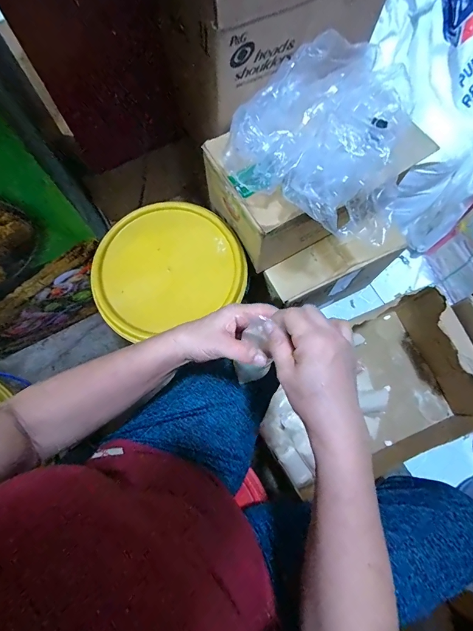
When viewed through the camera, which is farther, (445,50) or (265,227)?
(445,50)

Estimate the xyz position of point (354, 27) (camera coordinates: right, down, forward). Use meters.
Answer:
(0.190, -0.462, 0.547)

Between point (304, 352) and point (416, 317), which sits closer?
point (304, 352)

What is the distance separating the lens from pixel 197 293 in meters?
0.662

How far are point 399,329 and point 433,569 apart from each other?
59.8cm

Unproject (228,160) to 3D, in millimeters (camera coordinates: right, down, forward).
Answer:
(-12, -246, 538)

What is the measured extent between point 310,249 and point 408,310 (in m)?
0.369

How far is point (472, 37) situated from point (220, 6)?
0.580m

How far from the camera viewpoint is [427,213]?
33.22 inches

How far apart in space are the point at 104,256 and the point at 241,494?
1.618ft

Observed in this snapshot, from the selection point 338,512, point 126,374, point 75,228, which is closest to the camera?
point 338,512

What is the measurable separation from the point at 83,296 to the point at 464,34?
0.987m

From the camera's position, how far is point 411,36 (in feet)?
2.349

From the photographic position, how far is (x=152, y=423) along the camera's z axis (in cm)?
47.2

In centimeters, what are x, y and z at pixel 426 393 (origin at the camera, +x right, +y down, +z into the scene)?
(47.9, 19.7, 85.8)

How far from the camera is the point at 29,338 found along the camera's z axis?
866 millimetres

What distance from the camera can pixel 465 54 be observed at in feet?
2.260

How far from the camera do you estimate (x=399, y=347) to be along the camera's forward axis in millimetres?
900

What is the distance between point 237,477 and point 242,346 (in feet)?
0.743

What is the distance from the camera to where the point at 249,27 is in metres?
0.454

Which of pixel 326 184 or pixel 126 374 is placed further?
pixel 326 184

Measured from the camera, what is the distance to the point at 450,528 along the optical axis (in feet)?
1.390

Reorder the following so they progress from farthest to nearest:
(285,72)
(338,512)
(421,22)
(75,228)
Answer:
(421,22) → (75,228) → (285,72) → (338,512)
